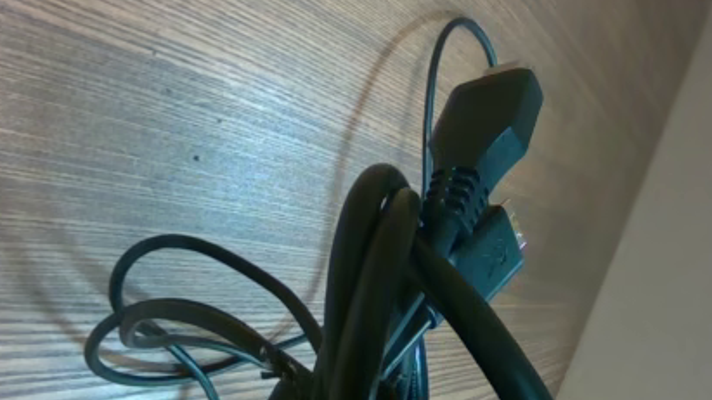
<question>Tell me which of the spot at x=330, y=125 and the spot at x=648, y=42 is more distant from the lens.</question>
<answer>the spot at x=648, y=42</answer>
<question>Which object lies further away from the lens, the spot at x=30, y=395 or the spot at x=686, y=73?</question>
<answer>the spot at x=686, y=73</answer>
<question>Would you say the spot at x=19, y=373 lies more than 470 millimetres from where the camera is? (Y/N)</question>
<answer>N</answer>
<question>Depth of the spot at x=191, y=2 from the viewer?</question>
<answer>256 millimetres</answer>
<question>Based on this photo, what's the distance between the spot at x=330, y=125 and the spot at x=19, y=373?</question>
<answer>211 millimetres</answer>
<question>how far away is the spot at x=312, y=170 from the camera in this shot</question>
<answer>347 millimetres</answer>
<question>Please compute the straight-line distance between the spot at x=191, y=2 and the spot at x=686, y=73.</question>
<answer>862 millimetres</answer>
